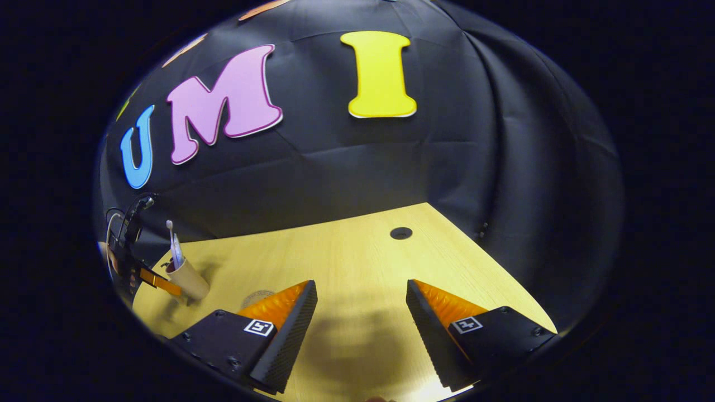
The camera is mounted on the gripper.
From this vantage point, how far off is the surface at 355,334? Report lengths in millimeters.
Maybe 192 mm.
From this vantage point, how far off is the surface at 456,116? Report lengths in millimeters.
Maybe 373 mm.
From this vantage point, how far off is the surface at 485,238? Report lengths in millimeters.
Maybe 482 mm.
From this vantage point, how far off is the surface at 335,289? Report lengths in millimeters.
Maybe 276 mm.
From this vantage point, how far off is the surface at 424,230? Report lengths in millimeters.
Maybe 400 mm.
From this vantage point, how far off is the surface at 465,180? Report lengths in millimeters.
Maybe 463 mm.
